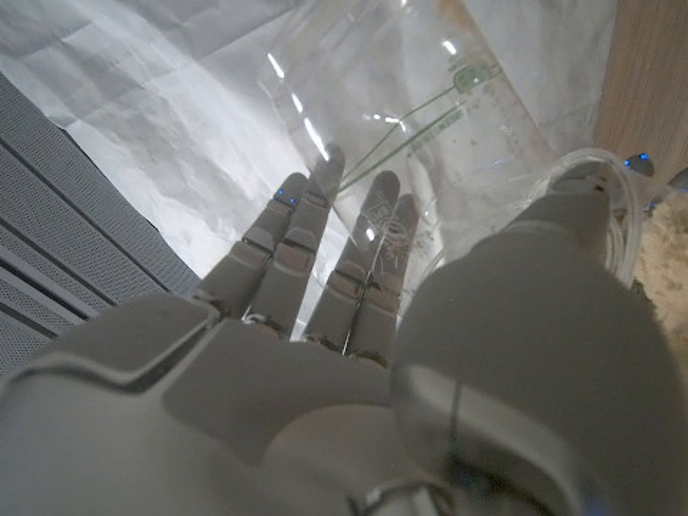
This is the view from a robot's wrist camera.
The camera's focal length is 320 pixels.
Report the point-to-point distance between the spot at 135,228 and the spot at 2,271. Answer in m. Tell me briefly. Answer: Estimated: 0.442 meters.
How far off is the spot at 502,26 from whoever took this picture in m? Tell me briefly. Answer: Around 0.403 meters.
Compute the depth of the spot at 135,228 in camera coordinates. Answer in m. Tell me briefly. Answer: It's about 1.351 meters away.
